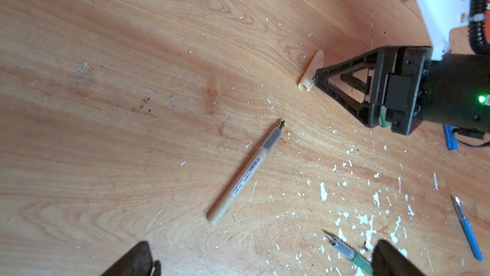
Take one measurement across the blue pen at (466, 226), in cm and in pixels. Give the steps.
Actual size ≈ 12.0 cm
Edges: (454, 196), (481, 261)
Size in the image = √((481 − 454)² + (261 − 196)²) = 70 px
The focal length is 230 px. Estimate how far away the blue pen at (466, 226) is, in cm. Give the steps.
Depth = focal length × actual size ÷ size in the image = 230 × 12.0 ÷ 70 = 39.4 cm
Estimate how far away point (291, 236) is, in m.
0.246
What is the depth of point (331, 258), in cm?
26.5
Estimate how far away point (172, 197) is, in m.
0.197
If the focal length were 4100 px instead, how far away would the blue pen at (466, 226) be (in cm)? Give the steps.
Depth = focal length × actual size ÷ size in the image = 4100 × 12.0 ÷ 70 = 702.9 cm
